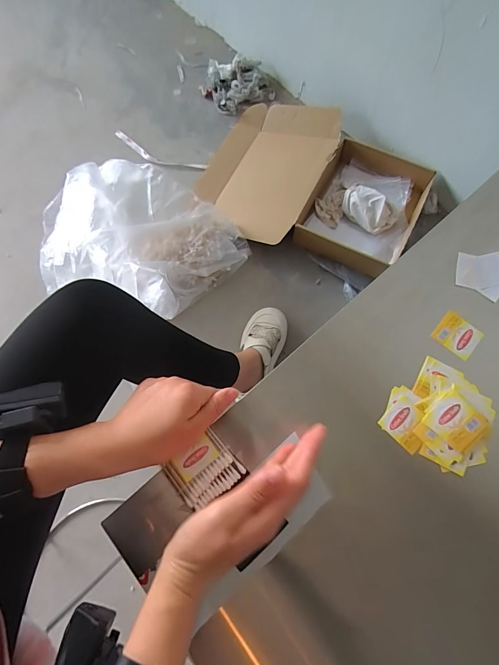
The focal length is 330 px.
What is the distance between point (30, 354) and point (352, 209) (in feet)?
2.626

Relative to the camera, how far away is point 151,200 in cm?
74.2

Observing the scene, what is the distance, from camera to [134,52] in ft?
3.626

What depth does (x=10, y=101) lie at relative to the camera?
1.013m

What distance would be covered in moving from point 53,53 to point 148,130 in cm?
50.7

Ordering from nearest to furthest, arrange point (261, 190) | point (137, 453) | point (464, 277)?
point (137, 453), point (464, 277), point (261, 190)

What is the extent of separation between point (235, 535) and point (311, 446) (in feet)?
0.292

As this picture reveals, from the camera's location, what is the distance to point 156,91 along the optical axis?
1.041 m

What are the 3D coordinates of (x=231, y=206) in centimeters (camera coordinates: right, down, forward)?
(-4.9, -33.7, 88.3)

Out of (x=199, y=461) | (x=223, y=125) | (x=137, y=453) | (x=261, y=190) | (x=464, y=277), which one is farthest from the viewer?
(x=223, y=125)

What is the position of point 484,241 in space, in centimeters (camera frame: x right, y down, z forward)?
(28.0, -10.9, 39.3)

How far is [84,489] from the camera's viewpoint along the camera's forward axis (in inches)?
28.78

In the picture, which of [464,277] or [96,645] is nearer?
[96,645]

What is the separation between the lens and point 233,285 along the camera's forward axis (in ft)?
2.892

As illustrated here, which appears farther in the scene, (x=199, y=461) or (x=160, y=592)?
(x=199, y=461)

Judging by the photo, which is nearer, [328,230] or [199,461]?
[199,461]

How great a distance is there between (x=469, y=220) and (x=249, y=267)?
546 mm

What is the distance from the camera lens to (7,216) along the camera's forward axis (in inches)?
37.19

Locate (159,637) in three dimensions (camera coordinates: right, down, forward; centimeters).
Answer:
(-6.0, 20.3, 21.9)

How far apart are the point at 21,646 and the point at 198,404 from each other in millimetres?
279

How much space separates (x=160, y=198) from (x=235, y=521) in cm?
71.3

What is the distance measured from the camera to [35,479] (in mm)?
255

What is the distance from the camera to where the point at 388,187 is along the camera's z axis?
915 millimetres
